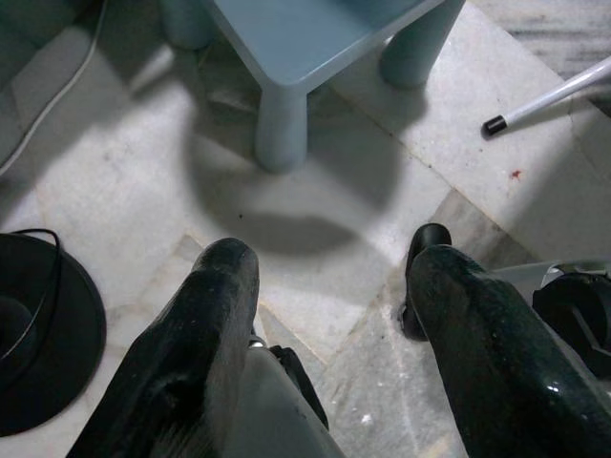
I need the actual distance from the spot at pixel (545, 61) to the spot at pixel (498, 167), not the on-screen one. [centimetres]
The direct distance between the spot at pixel (545, 61) and the spot at pixel (498, 167) works out to 22.4cm.
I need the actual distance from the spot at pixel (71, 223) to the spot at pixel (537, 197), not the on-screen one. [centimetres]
The direct distance between the spot at pixel (71, 223) and the spot at pixel (537, 197) works out to 80.3cm.
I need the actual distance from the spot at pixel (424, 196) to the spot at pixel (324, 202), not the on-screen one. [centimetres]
The direct distance between the spot at pixel (424, 196) and the spot at pixel (324, 202) works out to 17.7cm.
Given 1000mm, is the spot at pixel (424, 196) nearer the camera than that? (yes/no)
yes
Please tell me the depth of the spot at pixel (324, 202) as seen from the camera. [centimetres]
Relative to the camera, the spot at pixel (324, 202) sits at a depth of 65.7cm.
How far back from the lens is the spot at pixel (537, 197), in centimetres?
From the lens, the spot at pixel (537, 197) is about 68.7cm away.
